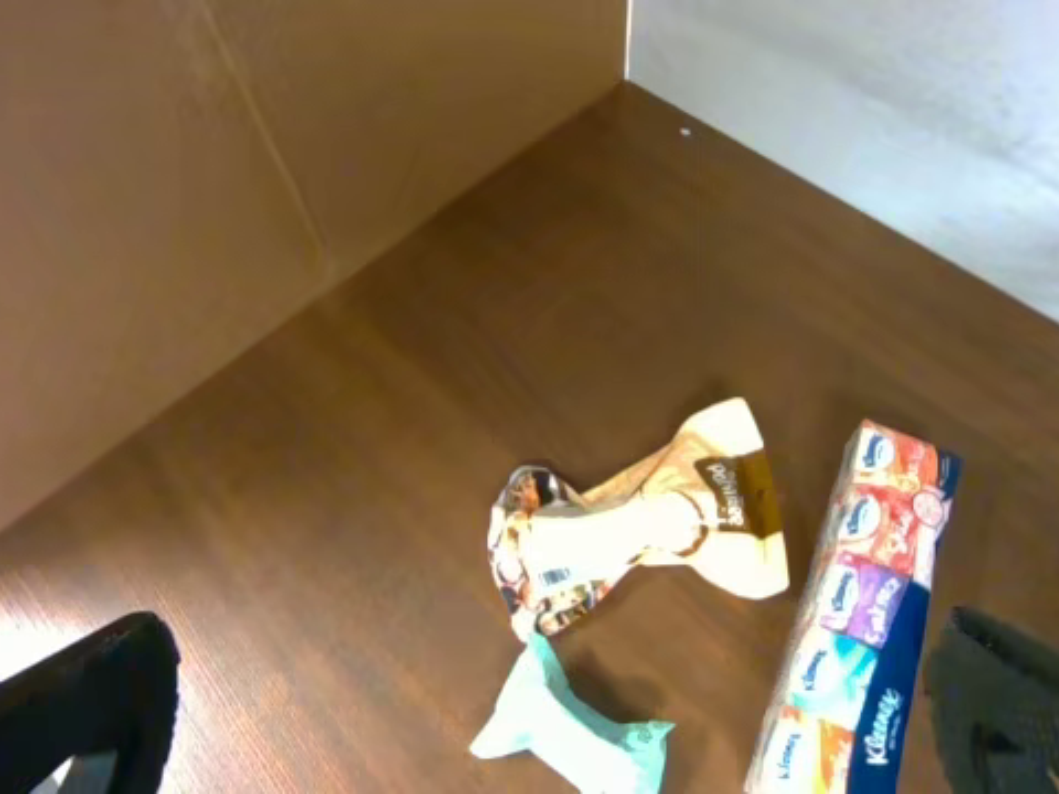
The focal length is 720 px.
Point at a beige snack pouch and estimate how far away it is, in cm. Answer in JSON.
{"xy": [682, 510], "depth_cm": 51.8}
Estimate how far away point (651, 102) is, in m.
0.808
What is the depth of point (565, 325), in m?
0.653
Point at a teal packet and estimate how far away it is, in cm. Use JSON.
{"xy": [605, 753], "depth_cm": 43.1}
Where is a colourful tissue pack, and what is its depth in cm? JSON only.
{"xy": [839, 706], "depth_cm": 43.2}
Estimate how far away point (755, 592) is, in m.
0.512
